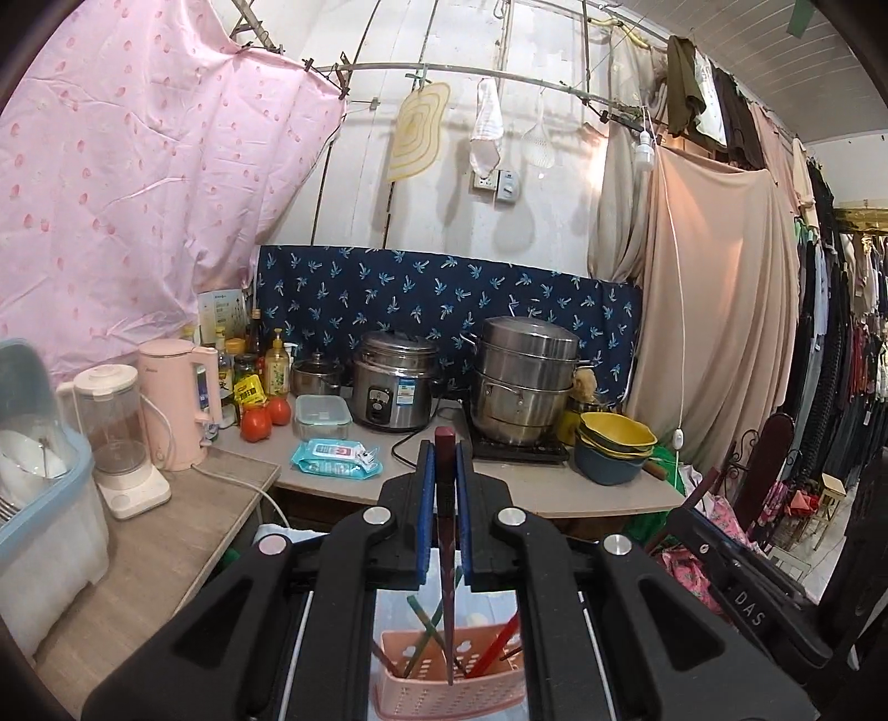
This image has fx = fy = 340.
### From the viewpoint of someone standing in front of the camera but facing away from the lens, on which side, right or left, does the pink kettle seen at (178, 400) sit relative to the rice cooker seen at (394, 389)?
left

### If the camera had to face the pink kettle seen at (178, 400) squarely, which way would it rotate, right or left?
left

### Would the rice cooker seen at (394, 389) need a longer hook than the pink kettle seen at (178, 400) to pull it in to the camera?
yes

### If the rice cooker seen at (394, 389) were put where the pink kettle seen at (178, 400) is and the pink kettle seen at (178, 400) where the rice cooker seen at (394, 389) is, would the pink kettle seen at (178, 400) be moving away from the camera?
yes

